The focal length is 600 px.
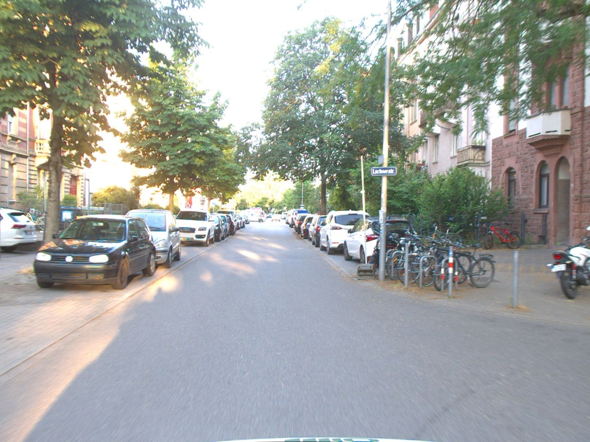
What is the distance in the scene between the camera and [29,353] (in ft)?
22.7

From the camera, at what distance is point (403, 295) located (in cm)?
1210

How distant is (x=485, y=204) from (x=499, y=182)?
433 centimetres

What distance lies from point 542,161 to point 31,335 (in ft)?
78.2

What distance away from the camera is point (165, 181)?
3128cm

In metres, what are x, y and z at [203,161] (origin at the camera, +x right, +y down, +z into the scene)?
(-4.57, -2.84, 29.85)

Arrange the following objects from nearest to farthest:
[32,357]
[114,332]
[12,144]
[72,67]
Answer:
[32,357], [114,332], [72,67], [12,144]

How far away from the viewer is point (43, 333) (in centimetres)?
807

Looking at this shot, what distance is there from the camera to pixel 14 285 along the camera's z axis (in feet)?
41.1

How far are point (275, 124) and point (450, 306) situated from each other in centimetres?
3283

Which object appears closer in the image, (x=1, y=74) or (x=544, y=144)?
(x=1, y=74)

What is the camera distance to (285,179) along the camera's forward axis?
1798 inches

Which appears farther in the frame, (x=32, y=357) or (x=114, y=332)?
(x=114, y=332)

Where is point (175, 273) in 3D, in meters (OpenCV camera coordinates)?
(-3.17, 1.32, 15.82)

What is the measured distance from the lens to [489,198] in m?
27.5

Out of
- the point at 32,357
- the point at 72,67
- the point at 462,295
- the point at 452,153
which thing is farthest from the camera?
the point at 452,153

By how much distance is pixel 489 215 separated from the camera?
92.2ft

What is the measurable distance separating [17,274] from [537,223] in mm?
21416

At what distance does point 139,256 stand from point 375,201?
65.7ft

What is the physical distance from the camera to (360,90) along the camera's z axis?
1778 centimetres

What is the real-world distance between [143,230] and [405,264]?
20.2 feet

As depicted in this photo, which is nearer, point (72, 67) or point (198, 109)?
point (72, 67)

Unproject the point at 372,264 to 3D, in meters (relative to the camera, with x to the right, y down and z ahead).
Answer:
(1.96, 1.05, 15.01)
